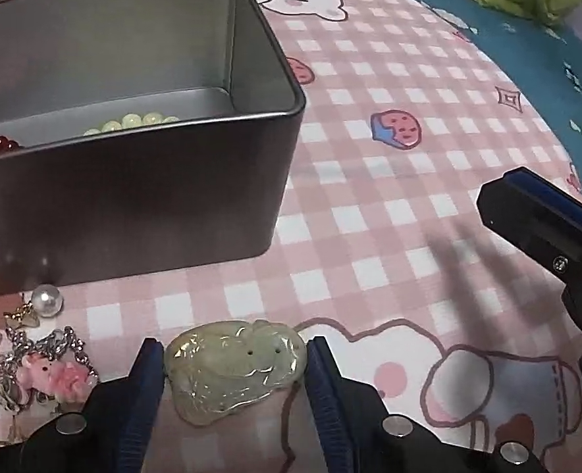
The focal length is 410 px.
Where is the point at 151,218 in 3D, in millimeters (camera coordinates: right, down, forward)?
(-39, -5, 111)

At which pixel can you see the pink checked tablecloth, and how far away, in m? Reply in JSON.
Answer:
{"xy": [368, 175], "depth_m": 0.179}

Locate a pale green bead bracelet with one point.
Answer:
(131, 124)

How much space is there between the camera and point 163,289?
136 mm

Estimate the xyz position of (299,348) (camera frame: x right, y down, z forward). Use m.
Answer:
(0.003, 0.036, 0.129)

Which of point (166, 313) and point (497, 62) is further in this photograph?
point (497, 62)

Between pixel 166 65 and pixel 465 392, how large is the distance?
0.609 ft

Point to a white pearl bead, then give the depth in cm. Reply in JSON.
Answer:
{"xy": [49, 301], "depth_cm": 11.9}

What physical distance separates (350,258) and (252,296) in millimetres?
41

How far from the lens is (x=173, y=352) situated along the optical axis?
12.1 centimetres

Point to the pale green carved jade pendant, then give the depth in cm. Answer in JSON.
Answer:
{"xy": [236, 370], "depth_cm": 12.0}

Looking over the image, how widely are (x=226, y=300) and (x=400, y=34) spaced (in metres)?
0.23

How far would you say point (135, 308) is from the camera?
0.429 feet

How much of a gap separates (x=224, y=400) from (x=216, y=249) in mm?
50

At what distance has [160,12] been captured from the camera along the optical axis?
0.14 meters

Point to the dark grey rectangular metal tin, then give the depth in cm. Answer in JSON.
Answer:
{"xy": [78, 214], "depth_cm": 9.9}

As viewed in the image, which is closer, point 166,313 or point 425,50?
point 166,313

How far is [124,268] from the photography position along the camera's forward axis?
0.13 m

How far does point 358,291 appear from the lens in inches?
5.87

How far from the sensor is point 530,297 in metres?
0.16

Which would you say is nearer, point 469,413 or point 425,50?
point 469,413

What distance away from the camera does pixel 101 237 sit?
11.1cm
